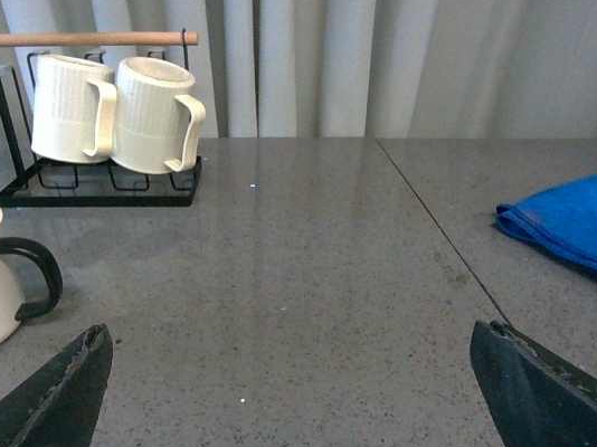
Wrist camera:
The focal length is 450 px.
1. Check whether the blue cloth at (x=556, y=219) lies right of the TCP.
yes
2. Given the gripper's current pointing direction, how far ahead of the fingertips is the blue cloth at (x=556, y=219)?
approximately 29.9 centimeters
